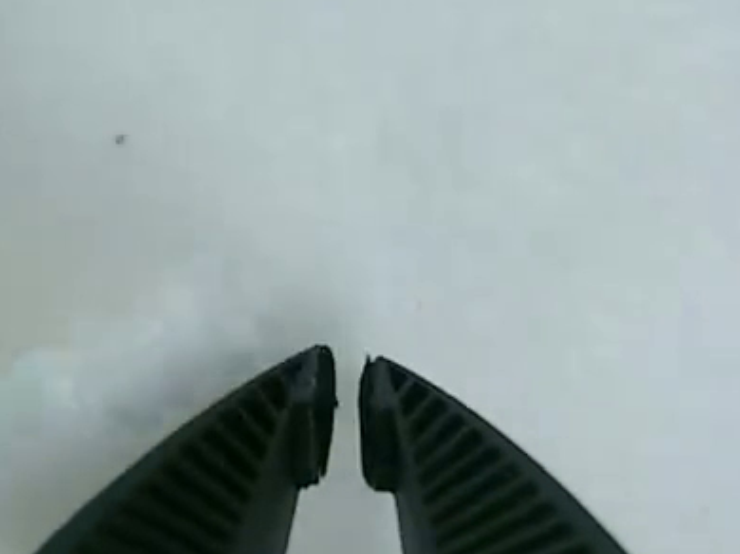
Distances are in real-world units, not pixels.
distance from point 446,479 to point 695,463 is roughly ninety-five millimetres
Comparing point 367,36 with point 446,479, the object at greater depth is point 367,36.
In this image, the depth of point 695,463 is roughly one hundred seventy-eight millimetres.
